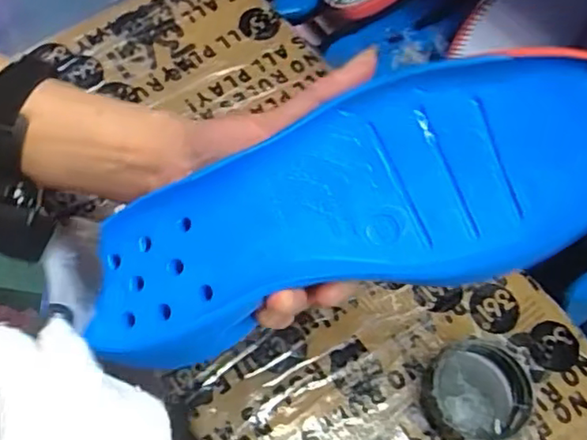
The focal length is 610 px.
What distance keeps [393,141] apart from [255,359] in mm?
174

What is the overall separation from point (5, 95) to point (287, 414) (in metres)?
0.245

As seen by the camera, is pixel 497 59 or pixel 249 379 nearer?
pixel 497 59

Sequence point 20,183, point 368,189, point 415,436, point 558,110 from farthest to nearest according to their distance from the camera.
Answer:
point 415,436
point 20,183
point 368,189
point 558,110

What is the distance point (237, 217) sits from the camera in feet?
0.977

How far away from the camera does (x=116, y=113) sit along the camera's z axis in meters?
0.336

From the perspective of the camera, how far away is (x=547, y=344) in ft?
1.359

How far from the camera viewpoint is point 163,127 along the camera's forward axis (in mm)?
333

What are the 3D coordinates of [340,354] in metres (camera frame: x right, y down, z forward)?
(0.030, 0.087, 0.396)

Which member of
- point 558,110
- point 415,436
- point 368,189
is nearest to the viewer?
point 558,110

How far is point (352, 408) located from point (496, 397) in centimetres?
9.1

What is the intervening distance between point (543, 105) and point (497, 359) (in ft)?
0.625

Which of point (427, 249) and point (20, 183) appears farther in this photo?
point (20, 183)

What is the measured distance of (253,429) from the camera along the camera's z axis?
36.7cm

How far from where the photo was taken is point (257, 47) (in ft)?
1.619

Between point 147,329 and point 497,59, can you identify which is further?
point 147,329

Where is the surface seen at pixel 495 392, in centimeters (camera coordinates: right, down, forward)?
(12.6, 10.9, 39.2)

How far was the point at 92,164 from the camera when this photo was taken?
1.091 ft

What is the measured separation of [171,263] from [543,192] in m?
0.172

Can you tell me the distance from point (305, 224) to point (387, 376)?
151 millimetres

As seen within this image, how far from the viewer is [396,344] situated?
40.3 cm

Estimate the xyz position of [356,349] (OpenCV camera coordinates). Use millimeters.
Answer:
(41, 84, 399)

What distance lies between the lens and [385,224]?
285 mm
